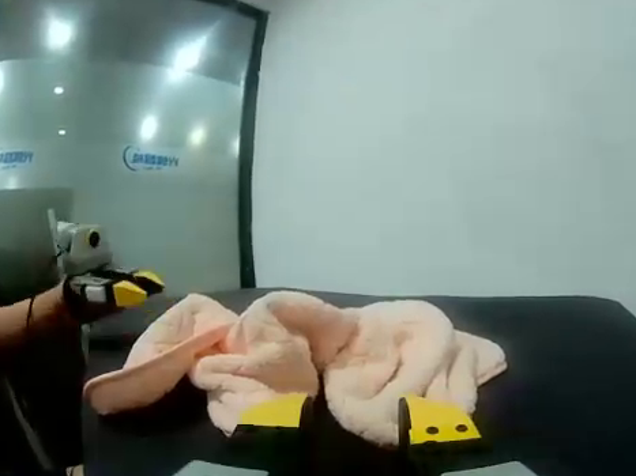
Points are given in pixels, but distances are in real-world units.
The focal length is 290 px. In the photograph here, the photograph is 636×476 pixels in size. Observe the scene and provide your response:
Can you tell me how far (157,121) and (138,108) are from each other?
117mm

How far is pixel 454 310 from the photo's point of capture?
0.462 metres

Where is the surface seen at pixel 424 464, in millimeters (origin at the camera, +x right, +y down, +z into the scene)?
(27, 63, 57)

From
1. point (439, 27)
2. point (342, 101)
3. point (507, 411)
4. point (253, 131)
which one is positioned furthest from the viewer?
point (253, 131)

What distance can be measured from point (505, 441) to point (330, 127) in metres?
0.954

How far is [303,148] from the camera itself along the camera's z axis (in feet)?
3.341

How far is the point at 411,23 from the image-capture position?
679 millimetres

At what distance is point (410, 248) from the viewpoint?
703 mm

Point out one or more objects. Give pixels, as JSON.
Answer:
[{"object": "towel", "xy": [322, 355]}, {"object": "glass partition", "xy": [104, 144]}]

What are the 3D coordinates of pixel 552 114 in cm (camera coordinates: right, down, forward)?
(47.6, -28.3, 41.7)

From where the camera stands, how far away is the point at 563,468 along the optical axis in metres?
0.062

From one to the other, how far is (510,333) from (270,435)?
1.099 ft

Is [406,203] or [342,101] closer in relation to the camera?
[406,203]

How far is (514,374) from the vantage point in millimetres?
180

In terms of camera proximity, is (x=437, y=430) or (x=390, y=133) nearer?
(x=437, y=430)

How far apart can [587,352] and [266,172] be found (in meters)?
1.197

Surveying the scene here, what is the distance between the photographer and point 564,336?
0.229 metres

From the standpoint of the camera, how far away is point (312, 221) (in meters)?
0.976
